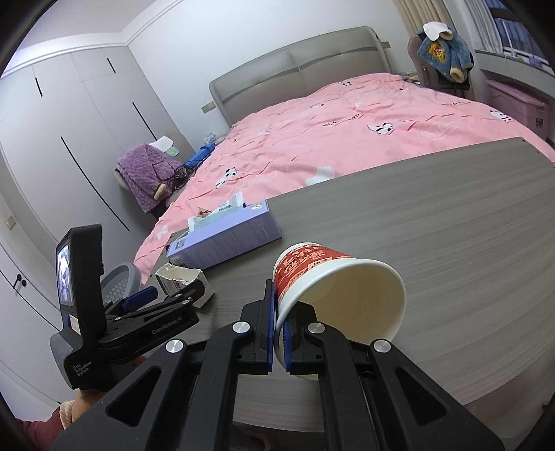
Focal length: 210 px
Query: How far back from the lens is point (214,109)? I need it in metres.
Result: Around 2.123 m
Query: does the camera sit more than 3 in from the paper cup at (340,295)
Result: Yep
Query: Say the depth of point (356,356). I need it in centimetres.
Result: Around 6.8 cm
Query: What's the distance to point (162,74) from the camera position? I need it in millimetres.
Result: Around 1775 mm
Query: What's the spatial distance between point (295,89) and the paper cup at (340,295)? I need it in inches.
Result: Around 86.5 in
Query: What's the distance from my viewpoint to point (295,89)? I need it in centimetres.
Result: Around 177.2 cm
